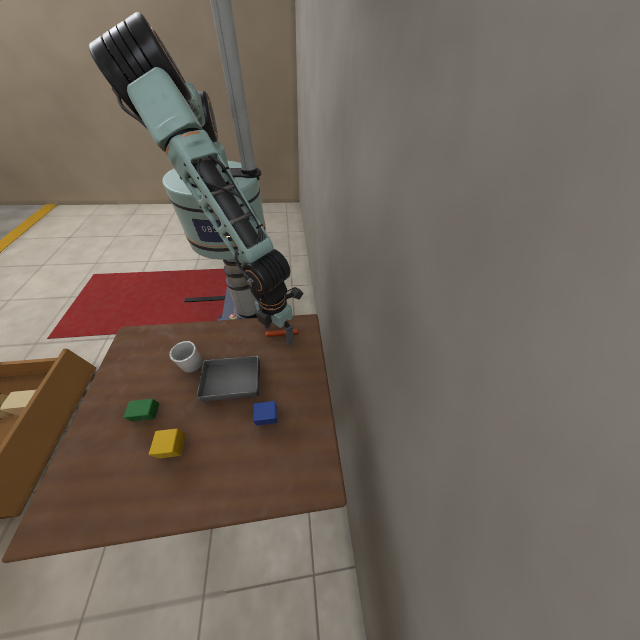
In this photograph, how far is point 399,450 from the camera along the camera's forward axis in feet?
1.430

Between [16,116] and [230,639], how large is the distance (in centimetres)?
392.8

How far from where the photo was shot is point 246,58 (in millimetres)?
1931

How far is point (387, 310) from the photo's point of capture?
0.446 metres

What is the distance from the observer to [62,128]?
6.952 feet

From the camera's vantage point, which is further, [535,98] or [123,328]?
[123,328]

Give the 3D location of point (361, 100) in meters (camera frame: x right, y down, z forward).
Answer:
(0.091, -0.481, 0.507)

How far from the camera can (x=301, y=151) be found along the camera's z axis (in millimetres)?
2108

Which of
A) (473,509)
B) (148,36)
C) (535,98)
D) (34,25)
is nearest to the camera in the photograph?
(535,98)

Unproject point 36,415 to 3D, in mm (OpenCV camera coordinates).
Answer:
(-1321, 445, 1077)

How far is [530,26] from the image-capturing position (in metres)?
0.164

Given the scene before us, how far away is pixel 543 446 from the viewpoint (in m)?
0.176

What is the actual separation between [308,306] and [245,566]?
1.430 metres

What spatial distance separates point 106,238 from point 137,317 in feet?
4.048

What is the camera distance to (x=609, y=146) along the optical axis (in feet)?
0.423

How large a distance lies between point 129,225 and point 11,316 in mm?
1250

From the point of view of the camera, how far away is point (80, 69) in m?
1.867

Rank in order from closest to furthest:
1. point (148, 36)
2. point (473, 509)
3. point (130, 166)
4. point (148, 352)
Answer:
1. point (473, 509)
2. point (148, 36)
3. point (148, 352)
4. point (130, 166)

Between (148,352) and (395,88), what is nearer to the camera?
(395,88)

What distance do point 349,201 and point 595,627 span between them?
29.28 inches

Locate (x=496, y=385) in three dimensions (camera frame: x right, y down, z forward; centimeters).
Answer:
(16.3, 6.0, 21.3)

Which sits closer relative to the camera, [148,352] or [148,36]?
[148,36]

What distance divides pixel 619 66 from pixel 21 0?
3385 millimetres
